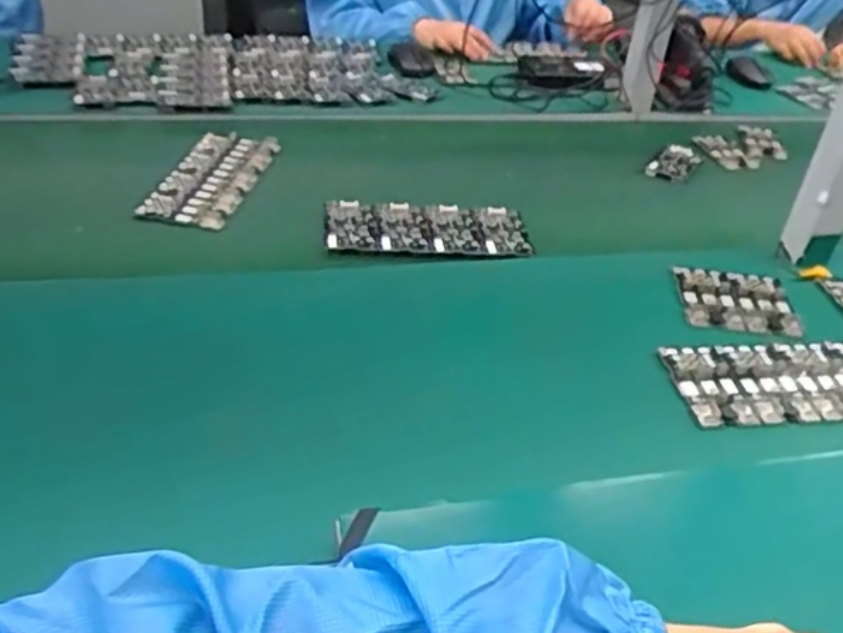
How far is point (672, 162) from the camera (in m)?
1.100
